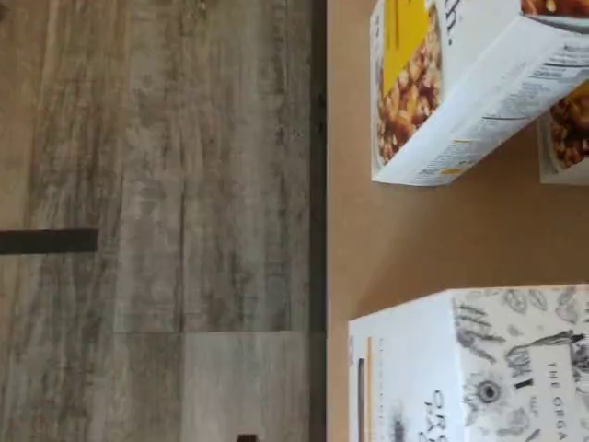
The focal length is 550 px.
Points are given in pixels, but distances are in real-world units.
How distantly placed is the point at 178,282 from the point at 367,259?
0.153m

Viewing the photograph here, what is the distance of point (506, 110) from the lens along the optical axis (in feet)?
0.899

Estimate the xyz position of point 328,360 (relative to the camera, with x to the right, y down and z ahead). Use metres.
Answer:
(0.017, 0.086, 0.370)

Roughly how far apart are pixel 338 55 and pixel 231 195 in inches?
5.47

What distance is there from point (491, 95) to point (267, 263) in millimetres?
239

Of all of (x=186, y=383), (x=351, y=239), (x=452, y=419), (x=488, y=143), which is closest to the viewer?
(x=452, y=419)

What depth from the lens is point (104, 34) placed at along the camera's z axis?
0.474 m

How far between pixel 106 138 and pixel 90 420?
0.713ft

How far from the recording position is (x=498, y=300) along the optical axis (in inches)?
7.78

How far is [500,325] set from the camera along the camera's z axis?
0.195m

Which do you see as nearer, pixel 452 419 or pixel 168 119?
pixel 452 419

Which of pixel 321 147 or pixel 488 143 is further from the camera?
pixel 321 147

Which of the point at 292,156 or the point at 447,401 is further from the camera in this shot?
the point at 292,156

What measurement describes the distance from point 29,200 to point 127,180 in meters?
0.074

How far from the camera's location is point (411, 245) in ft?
1.278

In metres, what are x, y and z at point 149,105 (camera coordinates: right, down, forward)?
(-0.127, -0.105, 0.465)

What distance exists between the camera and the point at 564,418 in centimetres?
18.7

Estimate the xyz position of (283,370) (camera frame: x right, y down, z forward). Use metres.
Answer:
(-0.014, 0.108, 0.432)

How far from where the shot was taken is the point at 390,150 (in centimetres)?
35.3

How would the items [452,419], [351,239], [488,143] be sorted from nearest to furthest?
1. [452,419]
2. [488,143]
3. [351,239]

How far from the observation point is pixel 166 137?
1.510ft

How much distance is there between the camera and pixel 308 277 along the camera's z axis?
45.1cm

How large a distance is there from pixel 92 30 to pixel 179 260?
21.1 centimetres
